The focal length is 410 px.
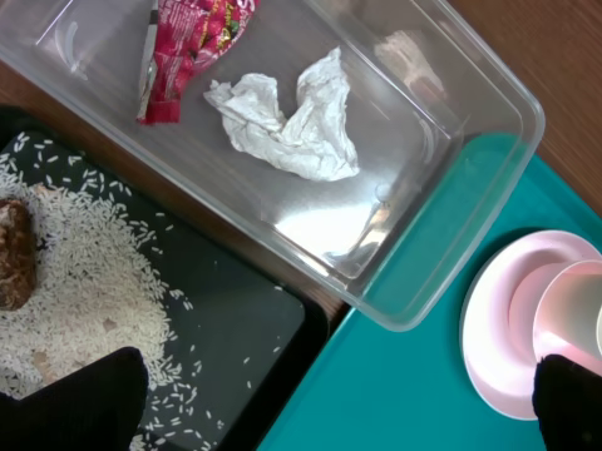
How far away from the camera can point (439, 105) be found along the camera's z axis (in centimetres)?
34.3

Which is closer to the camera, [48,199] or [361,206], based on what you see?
[48,199]

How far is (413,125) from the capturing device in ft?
1.144

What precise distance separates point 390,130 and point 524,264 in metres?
0.185

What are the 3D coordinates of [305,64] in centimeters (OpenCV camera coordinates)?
(0.4, -13.0, 32.9)

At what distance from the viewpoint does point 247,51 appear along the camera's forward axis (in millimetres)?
320

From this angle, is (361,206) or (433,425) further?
(433,425)

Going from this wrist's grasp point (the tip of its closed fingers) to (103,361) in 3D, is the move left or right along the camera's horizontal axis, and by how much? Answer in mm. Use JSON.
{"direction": "left", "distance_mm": 49}

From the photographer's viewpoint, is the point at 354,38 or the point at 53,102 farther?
the point at 354,38

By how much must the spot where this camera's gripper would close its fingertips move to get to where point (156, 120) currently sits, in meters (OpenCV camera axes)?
(-0.101, -0.101, 0.177)

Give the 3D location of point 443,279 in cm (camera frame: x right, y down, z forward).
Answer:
(9.1, 3.5, 25.2)

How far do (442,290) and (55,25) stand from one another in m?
0.315

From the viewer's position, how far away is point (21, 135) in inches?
11.62

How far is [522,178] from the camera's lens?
0.377 m

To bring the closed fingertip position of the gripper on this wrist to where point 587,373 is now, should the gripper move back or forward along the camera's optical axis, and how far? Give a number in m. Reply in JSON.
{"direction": "back", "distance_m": 0.020}

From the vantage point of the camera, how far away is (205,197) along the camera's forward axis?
0.295 meters

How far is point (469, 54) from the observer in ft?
0.833

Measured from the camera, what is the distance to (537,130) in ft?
0.855

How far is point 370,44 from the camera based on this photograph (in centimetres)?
33.3

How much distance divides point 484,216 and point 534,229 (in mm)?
167

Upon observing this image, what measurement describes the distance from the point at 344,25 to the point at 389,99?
70mm

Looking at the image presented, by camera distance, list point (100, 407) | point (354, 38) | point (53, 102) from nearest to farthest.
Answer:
point (100, 407), point (53, 102), point (354, 38)

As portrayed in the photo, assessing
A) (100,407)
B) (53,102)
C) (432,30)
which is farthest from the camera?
(53,102)

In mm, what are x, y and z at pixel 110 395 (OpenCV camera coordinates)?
(-38, 34, 85)

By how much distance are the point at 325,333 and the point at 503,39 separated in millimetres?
320

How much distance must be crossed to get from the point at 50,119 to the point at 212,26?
129 mm

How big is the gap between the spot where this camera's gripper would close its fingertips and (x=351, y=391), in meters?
0.285
